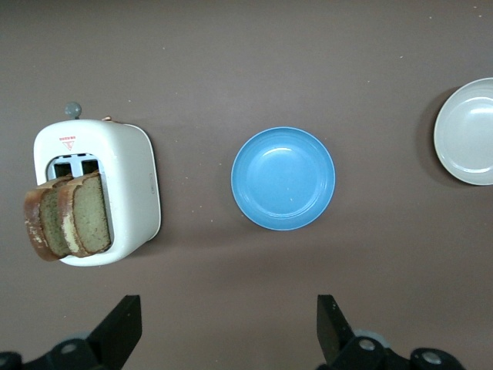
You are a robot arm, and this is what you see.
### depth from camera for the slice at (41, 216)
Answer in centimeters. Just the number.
37.2

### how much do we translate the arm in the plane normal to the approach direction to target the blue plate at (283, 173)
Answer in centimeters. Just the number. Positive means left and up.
(-7.6, +5.3)

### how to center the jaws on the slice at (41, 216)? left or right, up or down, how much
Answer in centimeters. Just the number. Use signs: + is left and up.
(+25.1, +0.9)

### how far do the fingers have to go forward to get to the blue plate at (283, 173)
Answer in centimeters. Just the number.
42.5

